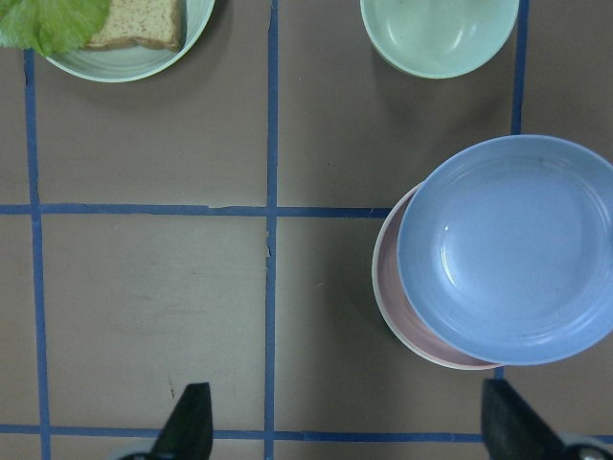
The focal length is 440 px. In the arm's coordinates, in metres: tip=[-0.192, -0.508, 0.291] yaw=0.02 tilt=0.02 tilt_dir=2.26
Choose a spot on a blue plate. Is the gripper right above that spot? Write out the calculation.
Blue plate: pixel (505, 237)
Spot straight below the gripper: (324, 261)
Offset right in the image: about 0.158 m
Offset up in the image: about 0.030 m
Image right, in the arm's axes = (cos(yaw), sin(yaw)) = (cos(0.02), sin(0.02)) = (1.000, 0.020)
Image up, in the arm's axes = (-sin(yaw), cos(yaw)) = (-0.020, 1.000)
Move = offset right * image right + offset up * image up = 0.158 * (1.000, 0.020) + 0.030 * (-0.020, 1.000) = (0.157, 0.033) m
Goal = tip + move = (-0.192, -0.508) + (0.157, 0.033) = (-0.035, -0.475) m
Length of the move = sqrt(0.157^2 + 0.033^2) = 0.160 m
Lined up (within 0.02 m)? 0.160 >= 0.02, so no
